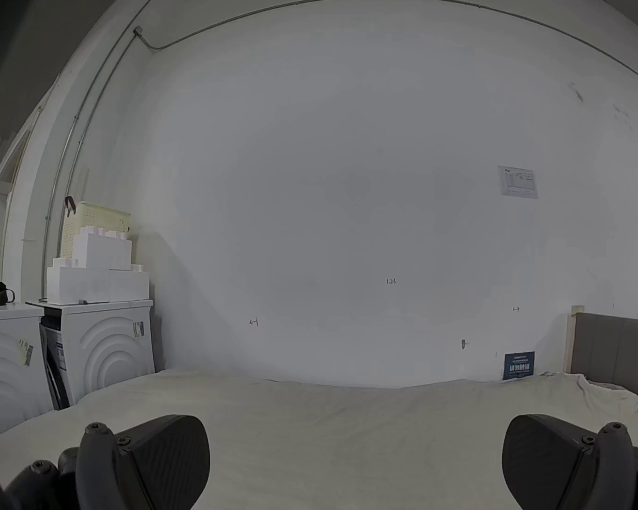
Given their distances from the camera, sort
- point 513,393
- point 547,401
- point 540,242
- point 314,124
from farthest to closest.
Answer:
1. point 314,124
2. point 540,242
3. point 513,393
4. point 547,401

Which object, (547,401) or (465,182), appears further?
(465,182)

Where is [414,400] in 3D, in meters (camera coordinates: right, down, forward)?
(0.343, 0.532, 0.822)

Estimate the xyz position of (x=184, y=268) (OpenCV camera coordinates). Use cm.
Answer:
(-75.0, 6.0, 136.3)

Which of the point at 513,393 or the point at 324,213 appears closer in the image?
the point at 513,393

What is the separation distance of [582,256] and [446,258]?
812 mm

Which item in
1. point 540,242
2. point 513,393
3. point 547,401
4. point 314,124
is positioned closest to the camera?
point 547,401

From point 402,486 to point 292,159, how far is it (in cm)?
136.5

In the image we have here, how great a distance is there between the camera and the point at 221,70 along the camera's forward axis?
1.545m

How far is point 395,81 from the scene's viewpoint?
125.2 centimetres

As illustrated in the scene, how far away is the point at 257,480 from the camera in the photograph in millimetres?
418

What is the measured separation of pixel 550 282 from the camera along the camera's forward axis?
94.4 centimetres

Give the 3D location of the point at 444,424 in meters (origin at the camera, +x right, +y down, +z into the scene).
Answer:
(0.367, 0.506, 0.615)

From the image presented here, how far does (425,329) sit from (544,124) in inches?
54.26

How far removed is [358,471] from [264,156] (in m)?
1.392

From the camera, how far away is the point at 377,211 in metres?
1.178

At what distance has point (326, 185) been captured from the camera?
4.087 ft

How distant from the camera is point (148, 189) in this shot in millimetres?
1521

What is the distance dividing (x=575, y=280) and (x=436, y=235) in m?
0.812

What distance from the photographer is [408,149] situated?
1185 millimetres

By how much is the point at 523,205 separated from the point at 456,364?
0.856 metres

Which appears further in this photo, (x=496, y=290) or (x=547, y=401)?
(x=496, y=290)

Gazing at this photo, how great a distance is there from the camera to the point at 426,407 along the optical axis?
754mm
